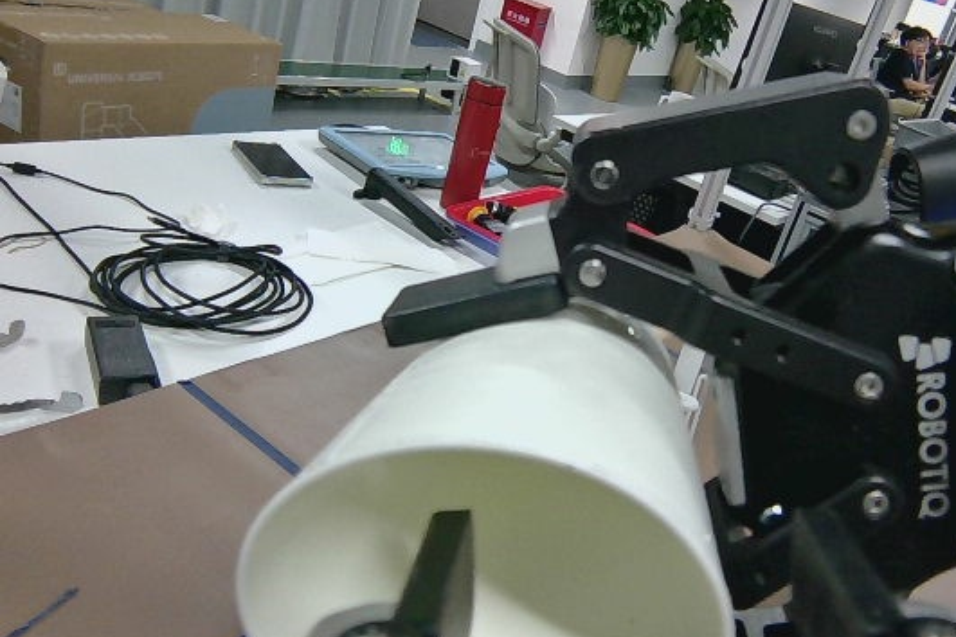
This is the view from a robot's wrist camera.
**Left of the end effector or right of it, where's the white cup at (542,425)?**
left

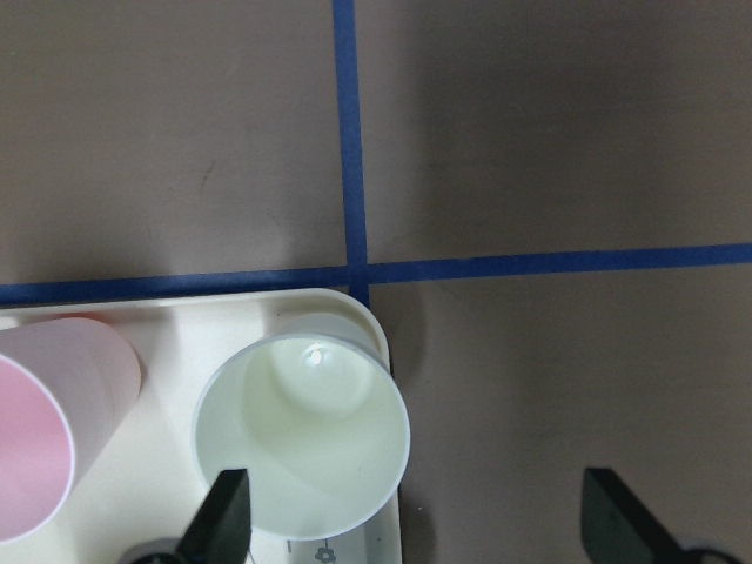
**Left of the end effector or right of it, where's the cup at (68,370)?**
left

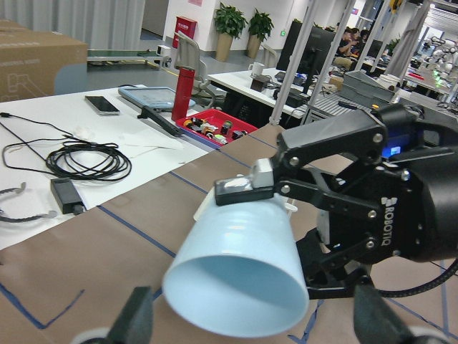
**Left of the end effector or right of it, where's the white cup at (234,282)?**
left

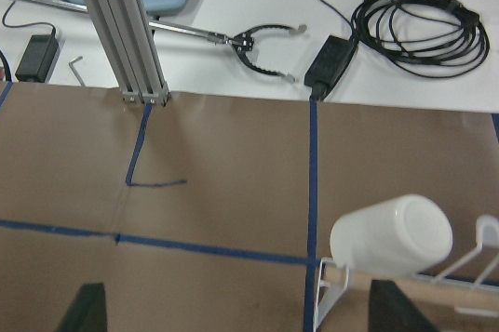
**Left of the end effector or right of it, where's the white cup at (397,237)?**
right

